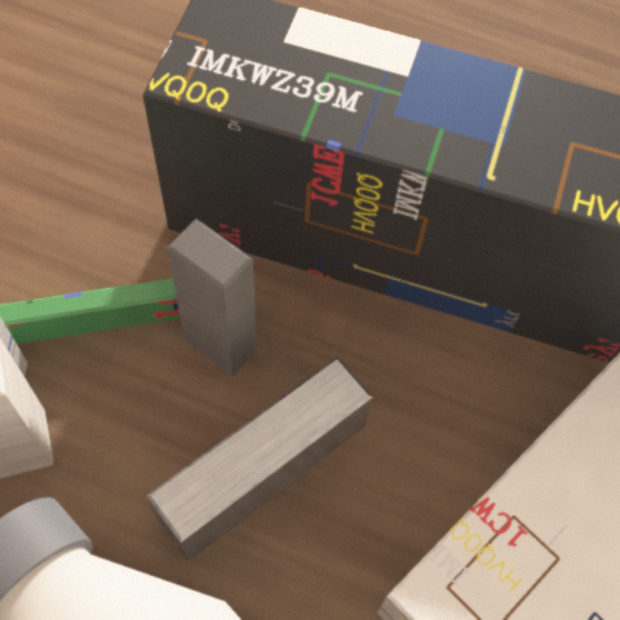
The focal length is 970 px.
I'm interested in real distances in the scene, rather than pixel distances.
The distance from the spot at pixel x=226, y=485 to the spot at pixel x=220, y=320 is 40 mm.
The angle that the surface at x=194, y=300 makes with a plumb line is 0 deg.
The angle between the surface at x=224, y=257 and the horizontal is 0 deg.
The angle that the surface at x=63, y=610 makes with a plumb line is 62 deg.
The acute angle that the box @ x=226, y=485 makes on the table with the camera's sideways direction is 39 deg.
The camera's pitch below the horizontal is 64 deg.
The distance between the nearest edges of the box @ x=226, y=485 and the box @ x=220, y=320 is 20 mm.
